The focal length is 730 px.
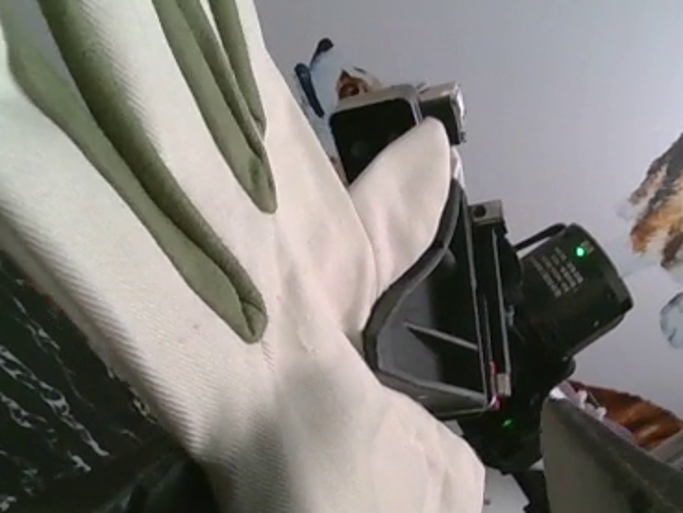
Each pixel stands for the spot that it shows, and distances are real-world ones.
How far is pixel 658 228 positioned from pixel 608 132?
0.118 m

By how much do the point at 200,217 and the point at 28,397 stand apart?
0.616 m

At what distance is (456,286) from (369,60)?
54.0 centimetres

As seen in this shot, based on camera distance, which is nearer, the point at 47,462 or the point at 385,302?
the point at 385,302

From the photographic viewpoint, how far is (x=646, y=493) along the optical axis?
0.286 feet

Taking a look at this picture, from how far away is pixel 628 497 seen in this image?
9.0 cm

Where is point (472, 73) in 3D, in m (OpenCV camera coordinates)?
(0.139, -0.191, 0.772)

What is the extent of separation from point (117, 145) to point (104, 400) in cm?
69.8

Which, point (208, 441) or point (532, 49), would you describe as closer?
point (208, 441)

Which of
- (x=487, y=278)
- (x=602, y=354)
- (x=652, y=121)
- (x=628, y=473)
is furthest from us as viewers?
(x=602, y=354)

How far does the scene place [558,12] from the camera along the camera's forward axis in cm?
74.9

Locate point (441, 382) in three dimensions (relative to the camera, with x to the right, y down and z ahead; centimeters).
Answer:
(3.7, 4.7, 26.6)

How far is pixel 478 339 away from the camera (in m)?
0.286

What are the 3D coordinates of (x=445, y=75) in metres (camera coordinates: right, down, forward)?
(0.110, -0.189, 0.776)

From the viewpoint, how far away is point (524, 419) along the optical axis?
0.406 metres

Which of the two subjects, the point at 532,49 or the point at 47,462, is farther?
the point at 532,49

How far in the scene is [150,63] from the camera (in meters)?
0.121

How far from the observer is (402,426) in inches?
9.10

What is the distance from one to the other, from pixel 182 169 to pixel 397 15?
69.7cm

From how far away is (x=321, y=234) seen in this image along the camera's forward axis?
21.4cm

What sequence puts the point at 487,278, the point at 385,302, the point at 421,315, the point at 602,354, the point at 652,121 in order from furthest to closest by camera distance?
the point at 602,354
the point at 652,121
the point at 487,278
the point at 421,315
the point at 385,302

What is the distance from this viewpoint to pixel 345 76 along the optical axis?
79.3 cm

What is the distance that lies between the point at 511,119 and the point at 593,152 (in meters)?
0.094
